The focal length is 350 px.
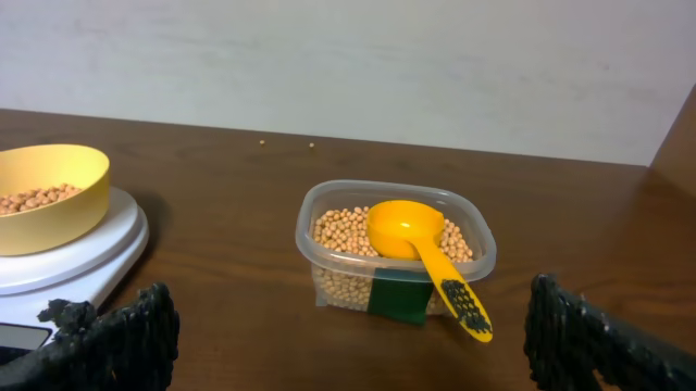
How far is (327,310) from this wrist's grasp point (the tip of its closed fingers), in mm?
216

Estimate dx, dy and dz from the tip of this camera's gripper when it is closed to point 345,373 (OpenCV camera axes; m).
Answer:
(0.001, 0.095, 0.159)

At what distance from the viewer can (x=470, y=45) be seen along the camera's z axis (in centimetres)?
54.4

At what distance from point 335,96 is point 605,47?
43.0 centimetres

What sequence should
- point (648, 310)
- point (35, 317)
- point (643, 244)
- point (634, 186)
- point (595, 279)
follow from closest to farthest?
point (35, 317) → point (648, 310) → point (595, 279) → point (643, 244) → point (634, 186)

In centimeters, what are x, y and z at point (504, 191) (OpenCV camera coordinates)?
(23.1, -0.3, 51.0)

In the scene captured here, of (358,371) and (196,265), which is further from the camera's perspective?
(196,265)

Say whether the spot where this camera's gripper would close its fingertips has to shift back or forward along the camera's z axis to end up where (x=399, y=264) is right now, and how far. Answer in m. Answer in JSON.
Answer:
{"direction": "forward", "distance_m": 0.158}

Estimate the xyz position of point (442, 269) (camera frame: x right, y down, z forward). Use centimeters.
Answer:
(6.6, 5.2, 24.0)

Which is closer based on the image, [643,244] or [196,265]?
[196,265]

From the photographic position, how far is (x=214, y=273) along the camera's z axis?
1.065 feet

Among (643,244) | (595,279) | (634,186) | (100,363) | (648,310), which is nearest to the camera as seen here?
(100,363)

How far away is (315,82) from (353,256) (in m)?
0.393

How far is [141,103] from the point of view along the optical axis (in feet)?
1.917

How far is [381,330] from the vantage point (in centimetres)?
28.7

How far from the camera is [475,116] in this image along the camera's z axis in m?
0.603

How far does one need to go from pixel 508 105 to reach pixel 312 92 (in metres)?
0.330

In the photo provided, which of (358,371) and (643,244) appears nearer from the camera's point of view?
(358,371)

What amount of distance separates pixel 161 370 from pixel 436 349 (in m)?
0.236

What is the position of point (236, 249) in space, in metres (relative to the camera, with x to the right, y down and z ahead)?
(-0.109, 0.056, 0.354)

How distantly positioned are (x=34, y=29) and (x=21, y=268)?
0.458m

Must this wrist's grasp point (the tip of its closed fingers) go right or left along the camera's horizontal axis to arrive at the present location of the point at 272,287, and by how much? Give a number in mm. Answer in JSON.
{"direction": "left", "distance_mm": 65}

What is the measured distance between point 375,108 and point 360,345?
1.367 ft

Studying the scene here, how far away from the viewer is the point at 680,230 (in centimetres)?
46.1

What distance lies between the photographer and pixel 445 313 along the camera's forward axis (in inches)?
11.78

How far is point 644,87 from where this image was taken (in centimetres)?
57.8

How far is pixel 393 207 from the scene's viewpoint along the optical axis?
0.321 m
